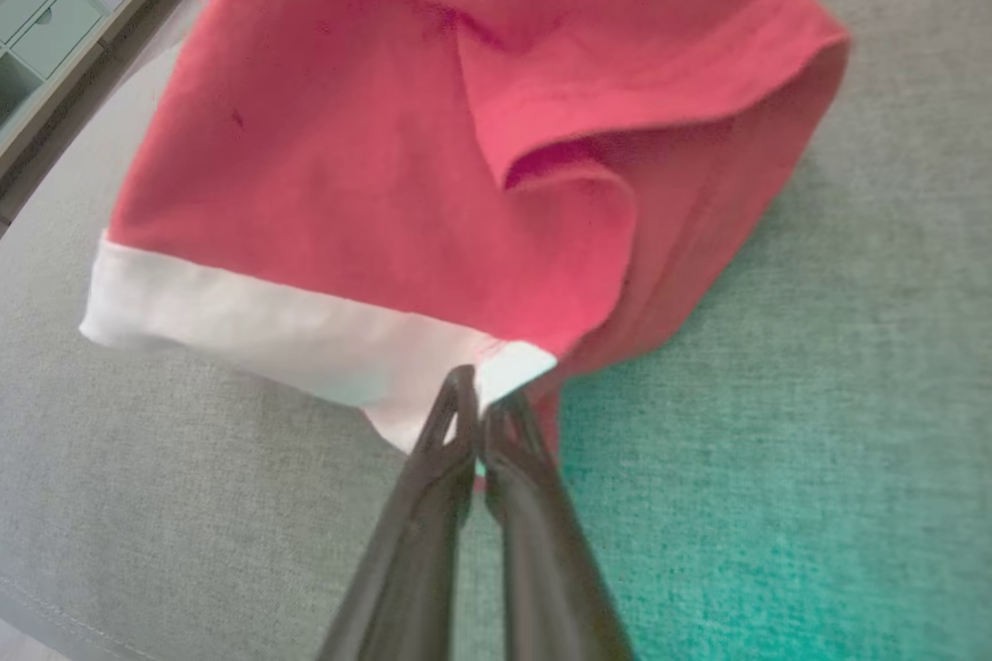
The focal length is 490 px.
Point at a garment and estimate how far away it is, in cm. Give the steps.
Position in the image: (354, 171)
Edges: (175, 60), (733, 253)
Apparent span = sqrt((733 - 175)**2 + (253 - 60)**2) = 590 px
Real span ~ 12.1 cm
Distance = focal length * real span / apparent span = 490 * 12.1 / 590 = 10.0 cm
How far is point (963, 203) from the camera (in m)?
0.098
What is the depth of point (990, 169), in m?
0.098
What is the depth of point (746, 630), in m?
0.092
